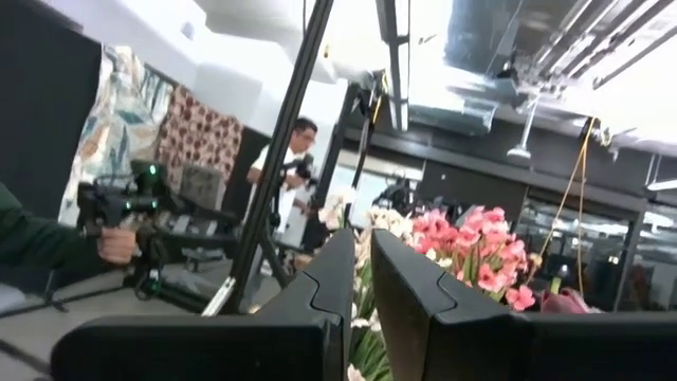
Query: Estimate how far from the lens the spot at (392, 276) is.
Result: 3.1 inches.
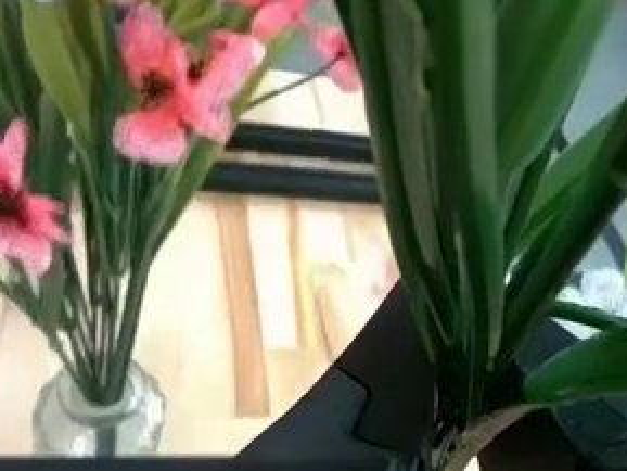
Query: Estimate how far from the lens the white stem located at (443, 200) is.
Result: 2.8 inches.
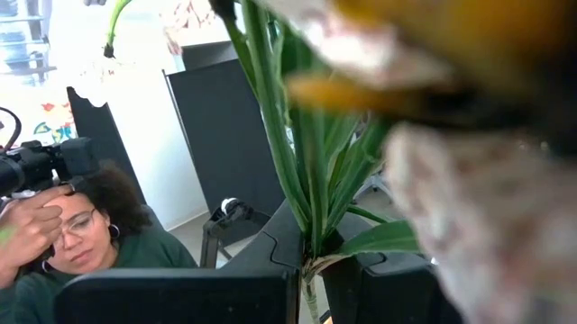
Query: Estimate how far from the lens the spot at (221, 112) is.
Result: 101.5 inches.
